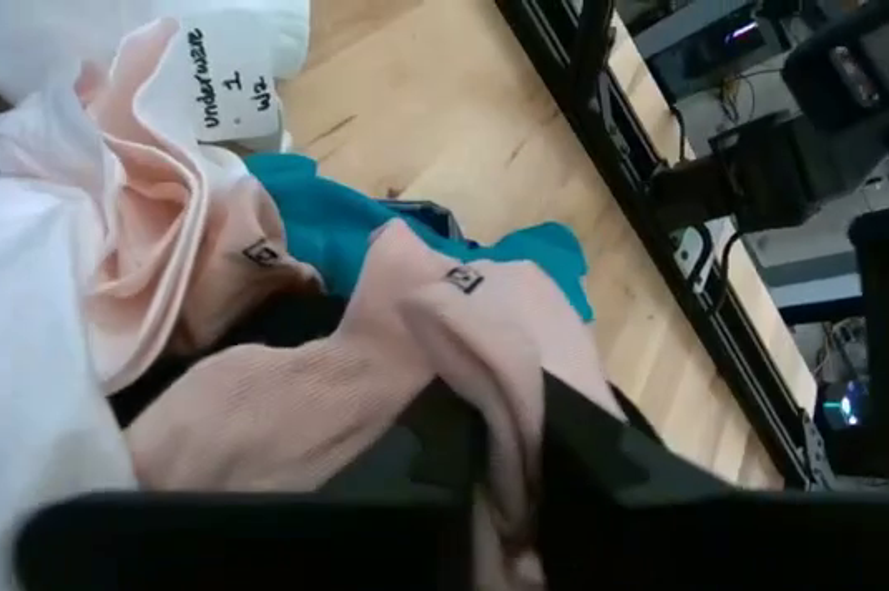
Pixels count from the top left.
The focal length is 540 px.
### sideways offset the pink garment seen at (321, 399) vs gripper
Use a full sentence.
Laterally, the pink garment seen at (321, 399) lies away from the gripper tips by 3.2 cm left.

